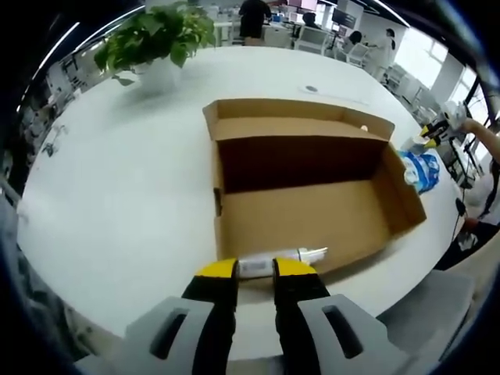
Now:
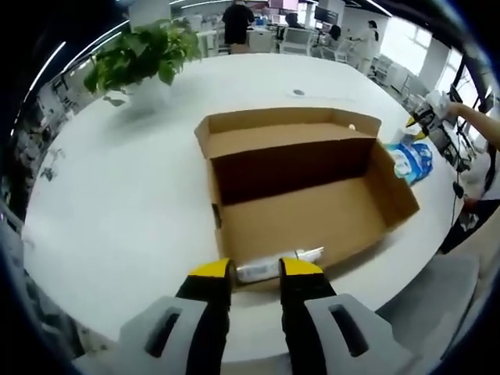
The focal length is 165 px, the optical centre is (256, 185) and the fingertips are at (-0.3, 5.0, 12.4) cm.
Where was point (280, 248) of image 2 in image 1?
[281, 244]
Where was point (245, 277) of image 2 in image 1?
[242, 272]
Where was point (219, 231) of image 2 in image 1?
[218, 219]
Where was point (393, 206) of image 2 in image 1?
[402, 212]
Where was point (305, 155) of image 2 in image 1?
[316, 149]
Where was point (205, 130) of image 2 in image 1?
[213, 113]
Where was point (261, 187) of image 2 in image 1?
[266, 178]
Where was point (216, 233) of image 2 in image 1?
[216, 221]
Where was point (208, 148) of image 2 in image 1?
[216, 131]
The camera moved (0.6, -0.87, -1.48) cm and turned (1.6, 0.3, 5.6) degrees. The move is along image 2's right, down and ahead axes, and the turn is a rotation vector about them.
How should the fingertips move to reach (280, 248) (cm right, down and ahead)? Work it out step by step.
Match in image 1: (281, 244)
Lens distortion: small
Corrected for the turn = (281, 244) rotated by (-1.6, -0.3, -5.6) degrees = (286, 246)
Shift in x = 286 - 280 = 6 px, too small to triangulate
Depth by eye ≈ 22.4 cm
Right of the camera ≈ 3.5 cm
Down from the camera ≈ 8.9 cm
From the fingertips = (right, down, depth) - fingertips = (3.5, 8.9, 22.4) - (-0.3, 5.0, 12.4) = (3.8, 3.9, 10.0) cm
Is that point where the fingertips would close? no
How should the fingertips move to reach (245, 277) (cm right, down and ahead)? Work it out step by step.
Match in image 1: (242, 272)
Lens distortion: too large to triangulate
Depth by eye ≈ 17.6 cm
Right of the camera ≈ -1.2 cm
Down from the camera ≈ 11.0 cm
From the fingertips = (right, down, depth) - fingertips = (-1.2, 11.0, 17.6) - (-0.3, 5.0, 12.4) = (-0.9, 6.0, 5.2) cm
Is that point where the fingertips would close? no
